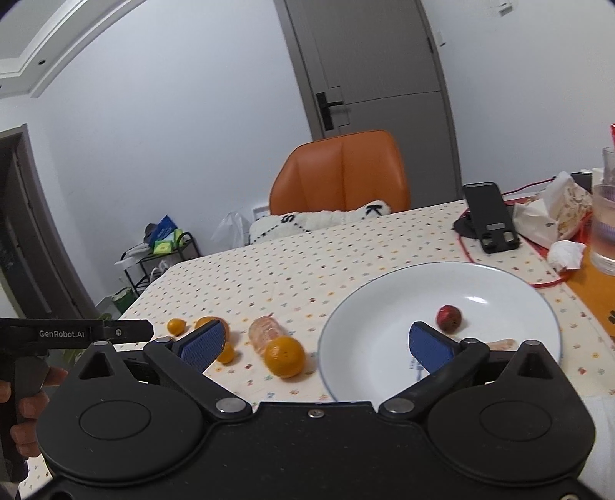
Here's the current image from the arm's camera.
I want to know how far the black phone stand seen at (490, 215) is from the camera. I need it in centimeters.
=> 36.5
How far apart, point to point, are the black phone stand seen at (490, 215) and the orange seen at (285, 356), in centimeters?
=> 34.2
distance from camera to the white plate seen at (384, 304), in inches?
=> 11.4
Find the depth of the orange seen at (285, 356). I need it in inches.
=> 9.7
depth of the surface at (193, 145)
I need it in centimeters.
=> 169.1
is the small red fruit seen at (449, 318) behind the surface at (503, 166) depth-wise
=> no
